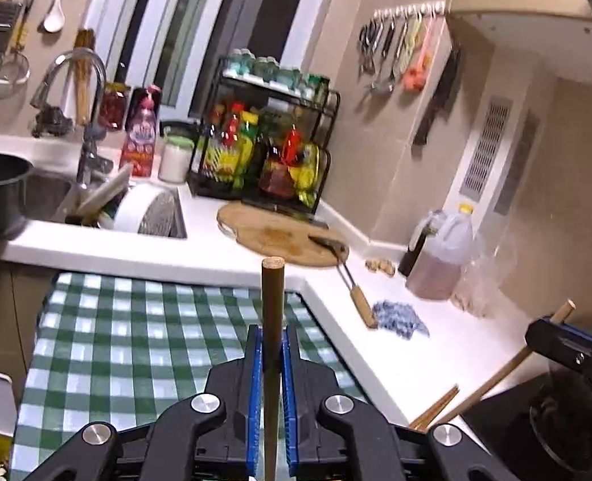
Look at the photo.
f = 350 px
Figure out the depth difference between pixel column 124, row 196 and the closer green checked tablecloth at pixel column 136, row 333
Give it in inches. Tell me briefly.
by 11.3 in
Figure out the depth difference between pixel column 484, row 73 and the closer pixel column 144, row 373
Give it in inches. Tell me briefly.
by 15.4 in
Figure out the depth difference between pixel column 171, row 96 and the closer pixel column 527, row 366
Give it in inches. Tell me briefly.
by 17.3 in
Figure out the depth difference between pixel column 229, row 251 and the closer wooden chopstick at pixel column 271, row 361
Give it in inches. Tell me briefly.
by 24.4 in
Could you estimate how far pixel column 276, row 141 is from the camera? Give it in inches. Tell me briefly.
About 42.1 in.
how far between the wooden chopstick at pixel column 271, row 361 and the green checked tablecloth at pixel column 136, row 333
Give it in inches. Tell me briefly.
Looks like 17.4 in.
